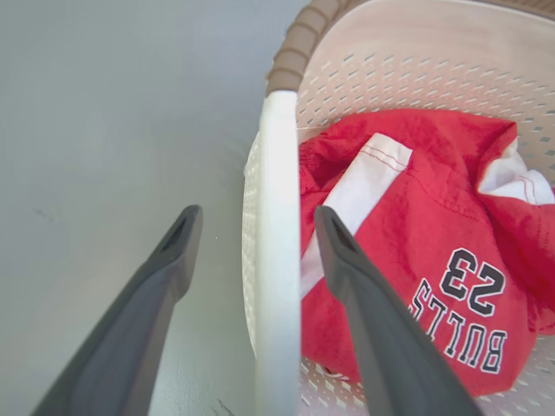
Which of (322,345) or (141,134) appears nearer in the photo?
(322,345)

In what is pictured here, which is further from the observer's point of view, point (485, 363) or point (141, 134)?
point (141, 134)

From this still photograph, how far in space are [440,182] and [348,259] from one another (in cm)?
12.2

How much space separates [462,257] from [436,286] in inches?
0.94

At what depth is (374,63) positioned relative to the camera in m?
0.15

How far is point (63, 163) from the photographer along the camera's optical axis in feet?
0.64

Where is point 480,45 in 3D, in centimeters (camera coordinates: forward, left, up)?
(14.5, -10.2, 8.2)

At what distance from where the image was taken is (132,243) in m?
0.20

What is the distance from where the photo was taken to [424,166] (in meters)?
0.17

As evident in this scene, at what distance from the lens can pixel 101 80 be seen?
0.20 meters

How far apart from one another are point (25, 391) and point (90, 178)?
0.524 feet

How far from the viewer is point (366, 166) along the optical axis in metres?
0.17

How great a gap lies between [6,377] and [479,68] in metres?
0.36

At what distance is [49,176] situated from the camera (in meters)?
0.19

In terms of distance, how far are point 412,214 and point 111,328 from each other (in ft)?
0.52

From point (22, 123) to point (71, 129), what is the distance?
33 millimetres

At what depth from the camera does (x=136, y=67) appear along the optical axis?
204 mm

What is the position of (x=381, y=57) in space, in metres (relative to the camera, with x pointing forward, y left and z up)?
(0.144, -0.052, 0.076)

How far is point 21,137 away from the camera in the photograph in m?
0.18

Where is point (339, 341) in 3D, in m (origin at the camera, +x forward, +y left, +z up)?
(0.156, -0.033, -0.072)
